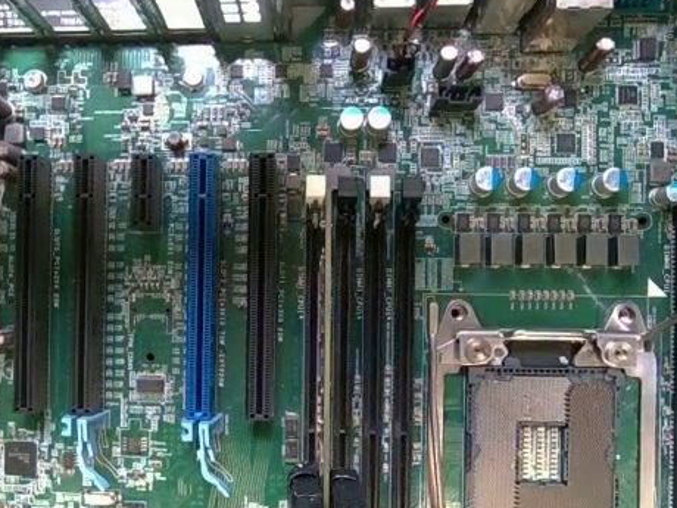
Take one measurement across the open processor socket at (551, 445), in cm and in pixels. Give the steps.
Physical size ≈ 7.5 cm
Edges: (430, 444), (656, 446)
Size in the image = √((656 − 430)² + (446 − 444)²) = 226 px
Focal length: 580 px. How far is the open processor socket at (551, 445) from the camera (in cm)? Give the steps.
Depth = focal length × physical size ÷ size in the image = 580 × 7.5 ÷ 226 = 19.2 cm
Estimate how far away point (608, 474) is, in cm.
19.3
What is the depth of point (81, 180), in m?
0.20
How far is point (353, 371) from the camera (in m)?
0.20
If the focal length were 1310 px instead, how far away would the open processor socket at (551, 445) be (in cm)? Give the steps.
Depth = focal length × physical size ÷ size in the image = 1310 × 7.5 ÷ 226 = 43.5 cm
